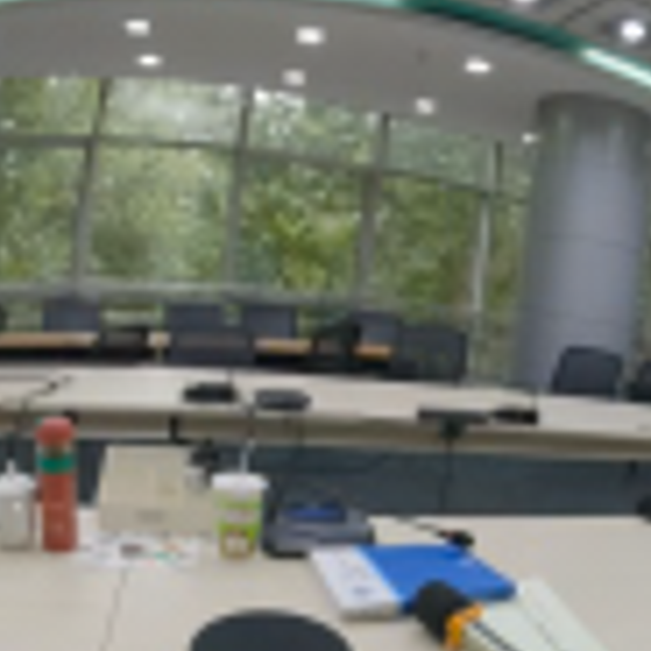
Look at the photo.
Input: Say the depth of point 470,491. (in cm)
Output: Approximately 348.2 cm
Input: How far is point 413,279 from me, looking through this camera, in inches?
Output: Approximately 244.0 in
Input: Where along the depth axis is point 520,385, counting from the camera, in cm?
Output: Approximately 474.9 cm
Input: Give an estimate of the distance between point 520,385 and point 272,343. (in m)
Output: Approximately 1.979 m
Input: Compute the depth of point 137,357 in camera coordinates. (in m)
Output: Approximately 3.299 m
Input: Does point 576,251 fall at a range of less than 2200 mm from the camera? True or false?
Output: False
